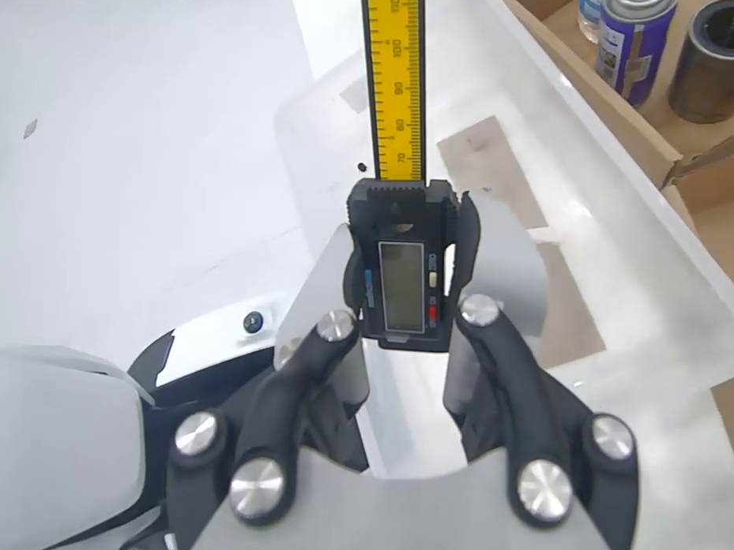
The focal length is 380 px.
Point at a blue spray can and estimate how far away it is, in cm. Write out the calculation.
Position in the image: (640, 2)
Opposite edges: (601, 17), (666, 35)
Span in pixels = sqrt((666 - 601)**2 + (35 - 17)**2) = 67 px
True span ~ 4.1 cm
Distance from the camera = focal length * true span / span in pixels = 380 * 4.1 / 67 = 23.3 cm
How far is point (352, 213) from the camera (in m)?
0.111
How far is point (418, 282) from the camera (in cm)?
11.8
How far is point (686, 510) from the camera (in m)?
0.214
